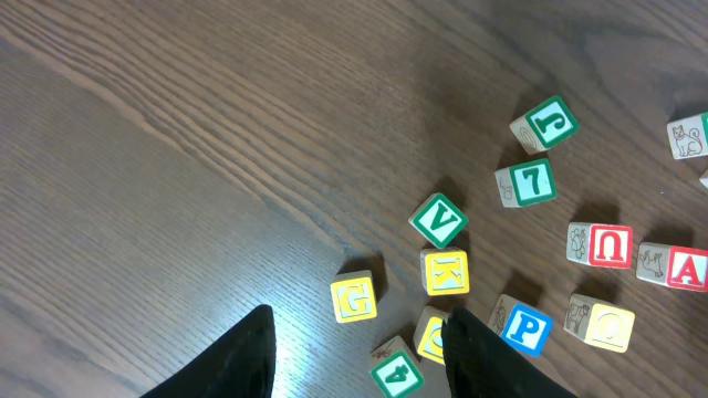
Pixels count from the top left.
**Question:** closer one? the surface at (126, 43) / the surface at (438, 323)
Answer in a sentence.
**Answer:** Of the surface at (438, 323) and the surface at (126, 43), the one nearer the lens is the surface at (438, 323).

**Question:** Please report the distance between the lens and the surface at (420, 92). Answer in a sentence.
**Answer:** From the lens, the surface at (420, 92) is about 0.292 m away.

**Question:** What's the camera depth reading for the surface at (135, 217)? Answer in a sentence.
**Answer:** The camera sees the surface at (135, 217) at a depth of 0.301 m.

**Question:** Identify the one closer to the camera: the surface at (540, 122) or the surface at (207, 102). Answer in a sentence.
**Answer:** Between the surface at (540, 122) and the surface at (207, 102), the one more in the foreground is the surface at (540, 122).

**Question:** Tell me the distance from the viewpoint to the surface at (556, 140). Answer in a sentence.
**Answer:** From where the picture was taken, the surface at (556, 140) is about 0.257 m away.

